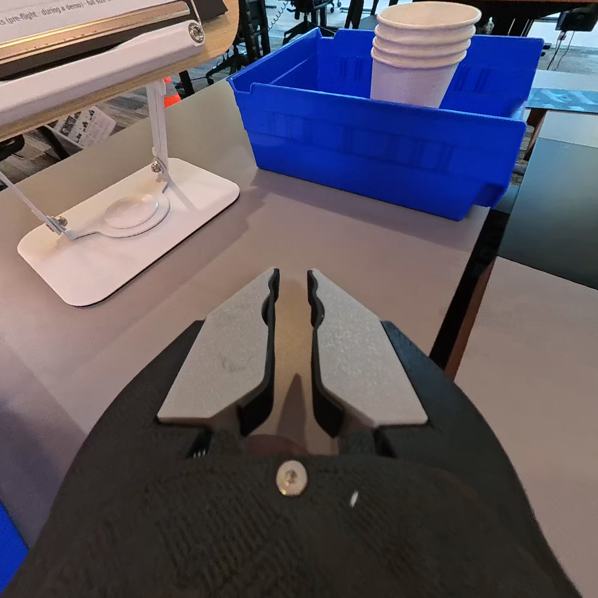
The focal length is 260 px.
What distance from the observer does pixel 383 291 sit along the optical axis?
0.238 meters

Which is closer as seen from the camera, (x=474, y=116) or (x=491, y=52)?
(x=474, y=116)

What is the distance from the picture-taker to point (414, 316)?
0.223 m

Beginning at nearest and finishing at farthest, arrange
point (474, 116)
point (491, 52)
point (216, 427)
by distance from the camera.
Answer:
point (216, 427)
point (474, 116)
point (491, 52)

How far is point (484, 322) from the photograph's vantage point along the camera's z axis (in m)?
0.216

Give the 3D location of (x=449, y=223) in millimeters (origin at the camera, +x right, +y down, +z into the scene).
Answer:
(161, -81, 282)

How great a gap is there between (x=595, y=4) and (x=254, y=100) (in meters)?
1.726

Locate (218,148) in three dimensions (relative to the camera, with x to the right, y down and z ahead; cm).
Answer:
(-12.4, -23.3, 40.0)

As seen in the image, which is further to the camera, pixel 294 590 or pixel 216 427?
pixel 216 427

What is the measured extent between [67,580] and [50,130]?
268.5 cm

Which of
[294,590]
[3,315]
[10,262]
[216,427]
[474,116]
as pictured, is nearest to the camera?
[294,590]

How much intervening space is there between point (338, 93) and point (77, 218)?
0.410m

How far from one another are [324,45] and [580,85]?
44.3 cm

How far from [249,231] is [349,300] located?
215 millimetres

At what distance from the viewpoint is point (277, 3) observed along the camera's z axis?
3.658 metres

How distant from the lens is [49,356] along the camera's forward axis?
0.219 metres

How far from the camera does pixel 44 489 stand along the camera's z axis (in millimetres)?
167

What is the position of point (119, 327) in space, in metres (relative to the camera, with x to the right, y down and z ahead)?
(-0.159, 0.025, 0.232)

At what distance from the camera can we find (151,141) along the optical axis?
0.424 meters

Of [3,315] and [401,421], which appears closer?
[401,421]

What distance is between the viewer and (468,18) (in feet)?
0.744

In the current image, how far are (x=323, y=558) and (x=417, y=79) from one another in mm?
338

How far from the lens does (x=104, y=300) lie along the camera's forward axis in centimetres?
24.9
